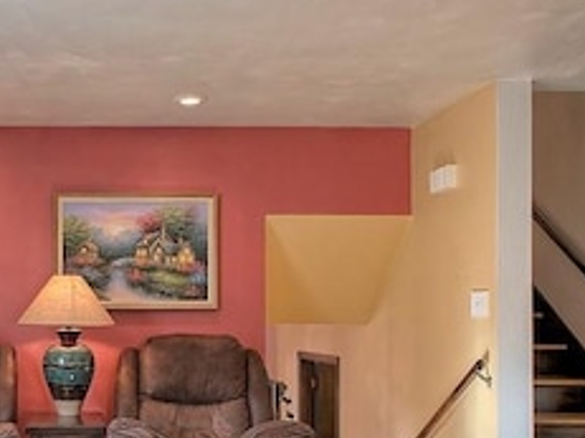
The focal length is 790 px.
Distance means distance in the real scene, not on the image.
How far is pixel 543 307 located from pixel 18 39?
3.90 metres

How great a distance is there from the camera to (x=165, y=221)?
4589mm

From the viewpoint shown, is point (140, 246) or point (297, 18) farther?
point (140, 246)

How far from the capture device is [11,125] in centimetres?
440

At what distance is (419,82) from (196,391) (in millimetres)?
1861

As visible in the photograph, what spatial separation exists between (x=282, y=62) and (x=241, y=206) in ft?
4.24

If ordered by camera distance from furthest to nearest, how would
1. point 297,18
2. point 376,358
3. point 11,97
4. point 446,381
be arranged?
point 376,358 → point 446,381 → point 11,97 → point 297,18

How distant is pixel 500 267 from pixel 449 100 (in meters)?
0.94

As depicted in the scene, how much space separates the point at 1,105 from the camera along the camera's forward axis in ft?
13.1

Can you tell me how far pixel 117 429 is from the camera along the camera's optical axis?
11.3 feet

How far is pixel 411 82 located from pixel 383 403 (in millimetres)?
2319

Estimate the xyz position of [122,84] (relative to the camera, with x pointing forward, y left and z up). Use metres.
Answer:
(3.78, 0.81, 0.64)

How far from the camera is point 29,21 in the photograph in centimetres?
291

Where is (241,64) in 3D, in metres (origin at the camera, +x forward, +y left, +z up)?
(3.61, 0.24, 0.67)

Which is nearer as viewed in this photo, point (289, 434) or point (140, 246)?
point (289, 434)

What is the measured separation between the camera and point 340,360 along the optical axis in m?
5.95

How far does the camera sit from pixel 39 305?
391 cm

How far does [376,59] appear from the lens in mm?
3693

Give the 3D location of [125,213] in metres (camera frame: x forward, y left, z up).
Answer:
(4.51, 0.97, 0.03)

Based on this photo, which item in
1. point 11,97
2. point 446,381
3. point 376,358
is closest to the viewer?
point 11,97

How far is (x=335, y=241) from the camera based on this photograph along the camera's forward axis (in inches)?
199

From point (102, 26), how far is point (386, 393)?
3337mm

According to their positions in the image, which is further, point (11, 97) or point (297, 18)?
point (11, 97)
